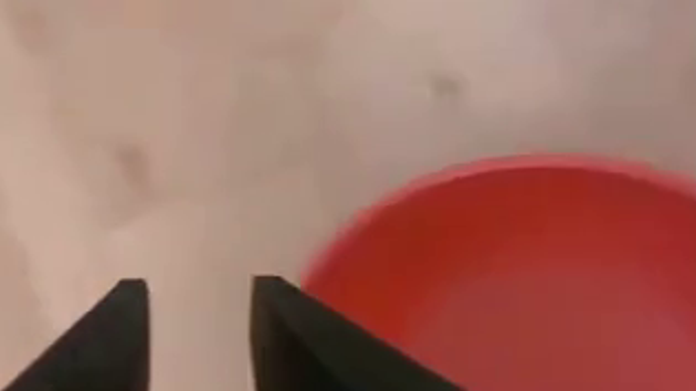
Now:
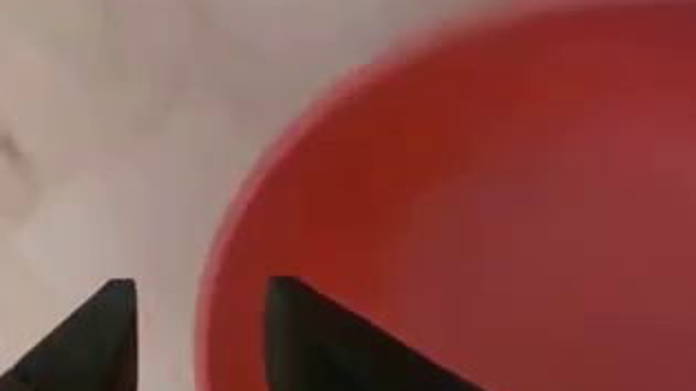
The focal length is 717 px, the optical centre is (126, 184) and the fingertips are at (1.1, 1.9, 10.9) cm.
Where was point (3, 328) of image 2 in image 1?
[71, 302]
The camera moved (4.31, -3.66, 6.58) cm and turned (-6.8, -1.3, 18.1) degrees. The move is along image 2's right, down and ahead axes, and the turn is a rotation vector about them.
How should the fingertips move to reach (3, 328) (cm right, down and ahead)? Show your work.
Match in image 1: (71, 302)
Lens distortion: small
With the camera's turn undone = (71, 302) rotated by (6.8, 1.3, -18.1) degrees = (113, 226)
Disparity in x = 113 - 3 = 110 px
Pixels from centre = 113 - 126 = -13 px
Depth = (focal length × move right - pixels from centre × move ahead) / disparity = (717 × 4.31 - (-13) × 6.58) / 110 = (3090.27 - (-85.54)) / 110 = 3175.81 / 110 = 28.9 cm
Right of the camera = (x - centre x) × depth / focal length = (3 - 126) × 28.9 / 717 = -5.0 cm
Down from the camera = (y - centre y) × depth / focal length = (328 - 184) × 28.9 / 717 = 5.8 cm
Offset = (right, down, depth) - fingertips = (-5.0, 5.8, 28.9) - (1.1, 1.9, 10.9) = (-6.1, 3.9, 18.0) cm
Between the fingers? no
